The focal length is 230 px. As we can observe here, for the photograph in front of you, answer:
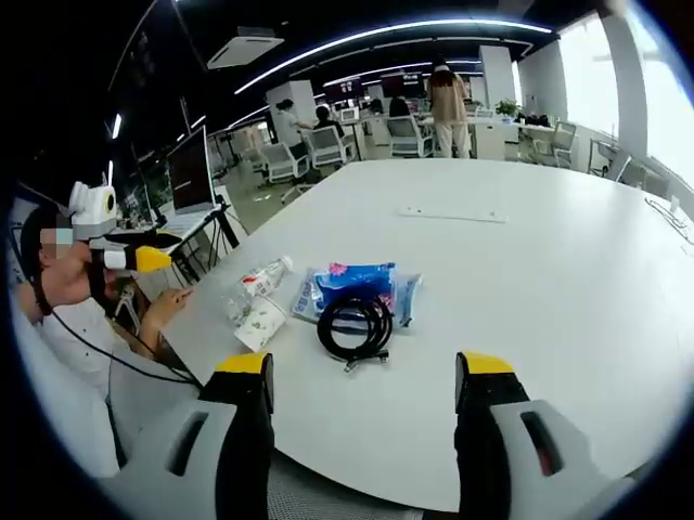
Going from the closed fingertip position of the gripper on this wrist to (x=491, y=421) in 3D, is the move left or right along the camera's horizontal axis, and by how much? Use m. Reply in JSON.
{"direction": "right", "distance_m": 0.029}

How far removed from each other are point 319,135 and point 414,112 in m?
1.273

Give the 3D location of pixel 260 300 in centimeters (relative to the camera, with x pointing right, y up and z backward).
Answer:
(-15.1, -7.6, -33.0)

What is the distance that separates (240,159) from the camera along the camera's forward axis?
4887mm

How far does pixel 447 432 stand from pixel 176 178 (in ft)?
3.180

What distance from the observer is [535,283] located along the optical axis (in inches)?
12.10

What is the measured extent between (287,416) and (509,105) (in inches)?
157.21

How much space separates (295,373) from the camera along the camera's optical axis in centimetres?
28.1

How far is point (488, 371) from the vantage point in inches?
2.95

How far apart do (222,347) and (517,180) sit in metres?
0.990

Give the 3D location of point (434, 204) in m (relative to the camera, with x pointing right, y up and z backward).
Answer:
(0.214, 0.134, -0.607)

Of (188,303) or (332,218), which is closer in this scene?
(188,303)

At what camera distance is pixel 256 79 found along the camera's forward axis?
3839 mm

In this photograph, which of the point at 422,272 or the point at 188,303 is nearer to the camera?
the point at 422,272

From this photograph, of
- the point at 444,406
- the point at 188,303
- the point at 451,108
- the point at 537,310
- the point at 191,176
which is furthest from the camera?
the point at 451,108

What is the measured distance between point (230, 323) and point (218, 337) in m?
0.039

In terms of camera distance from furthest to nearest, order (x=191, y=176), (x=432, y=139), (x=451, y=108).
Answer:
(x=432, y=139) → (x=451, y=108) → (x=191, y=176)

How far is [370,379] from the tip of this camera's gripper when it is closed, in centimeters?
16.8

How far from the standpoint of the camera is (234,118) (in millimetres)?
4653

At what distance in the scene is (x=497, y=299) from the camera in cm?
30.8

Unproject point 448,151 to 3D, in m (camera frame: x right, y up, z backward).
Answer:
(1.092, 1.215, -2.415)

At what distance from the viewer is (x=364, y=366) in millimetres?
274

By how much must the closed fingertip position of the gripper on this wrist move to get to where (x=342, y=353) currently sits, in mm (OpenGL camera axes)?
(-32, -82, -159)

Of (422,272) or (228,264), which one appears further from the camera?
(228,264)

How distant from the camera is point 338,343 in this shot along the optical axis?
1.022ft

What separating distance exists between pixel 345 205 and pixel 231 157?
19.042ft

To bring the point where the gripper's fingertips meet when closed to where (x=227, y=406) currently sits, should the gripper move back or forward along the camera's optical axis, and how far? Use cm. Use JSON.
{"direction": "back", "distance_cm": 7.3}
